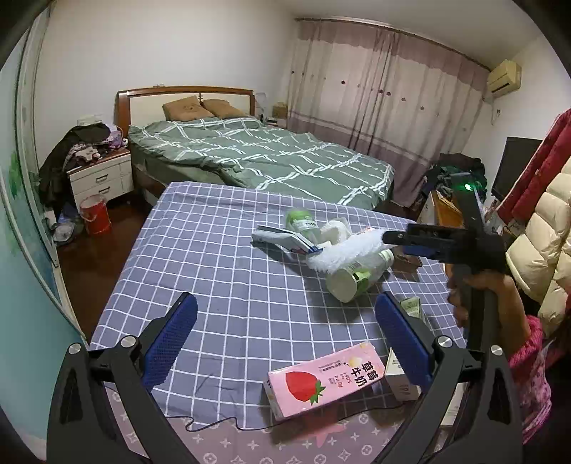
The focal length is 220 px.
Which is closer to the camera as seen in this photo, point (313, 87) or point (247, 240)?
point (247, 240)

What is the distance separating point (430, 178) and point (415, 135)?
823 mm

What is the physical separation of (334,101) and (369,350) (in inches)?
130.15

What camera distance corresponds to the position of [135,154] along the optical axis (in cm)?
141.7

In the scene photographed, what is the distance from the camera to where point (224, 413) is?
0.156 m

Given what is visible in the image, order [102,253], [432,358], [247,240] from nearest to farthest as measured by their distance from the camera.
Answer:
[432,358] → [247,240] → [102,253]

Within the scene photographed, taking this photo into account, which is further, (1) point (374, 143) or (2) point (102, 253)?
(1) point (374, 143)

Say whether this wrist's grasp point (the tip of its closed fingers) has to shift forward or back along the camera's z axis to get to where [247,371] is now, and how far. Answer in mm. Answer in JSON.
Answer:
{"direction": "forward", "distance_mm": 70}

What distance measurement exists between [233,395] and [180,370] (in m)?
0.062

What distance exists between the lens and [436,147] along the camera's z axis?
7.264 feet

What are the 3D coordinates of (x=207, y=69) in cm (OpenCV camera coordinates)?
(-88.9, -194.0, 190.0)

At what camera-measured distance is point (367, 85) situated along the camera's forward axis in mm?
2351

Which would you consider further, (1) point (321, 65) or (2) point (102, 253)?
(1) point (321, 65)

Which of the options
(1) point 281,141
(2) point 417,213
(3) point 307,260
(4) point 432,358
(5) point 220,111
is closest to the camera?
(4) point 432,358

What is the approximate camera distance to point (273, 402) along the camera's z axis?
16.1cm

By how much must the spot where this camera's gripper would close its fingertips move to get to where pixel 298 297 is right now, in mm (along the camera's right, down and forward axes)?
(21, 52, 170)

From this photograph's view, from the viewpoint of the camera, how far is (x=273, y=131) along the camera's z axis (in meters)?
2.241

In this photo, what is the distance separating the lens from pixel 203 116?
1.879m

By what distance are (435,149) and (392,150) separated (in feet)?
2.083

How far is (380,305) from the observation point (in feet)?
0.337

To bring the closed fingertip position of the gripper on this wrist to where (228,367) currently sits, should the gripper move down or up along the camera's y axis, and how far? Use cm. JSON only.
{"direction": "down", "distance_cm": 10.6}

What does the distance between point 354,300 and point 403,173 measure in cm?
289.0

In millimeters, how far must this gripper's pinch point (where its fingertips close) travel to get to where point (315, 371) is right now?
110

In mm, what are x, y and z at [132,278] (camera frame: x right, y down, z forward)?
(-219, 62, 260)

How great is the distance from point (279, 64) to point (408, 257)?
361.0 centimetres

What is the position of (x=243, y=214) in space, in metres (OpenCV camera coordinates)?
(-0.082, -0.043, 0.443)

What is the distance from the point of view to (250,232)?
40.2 cm
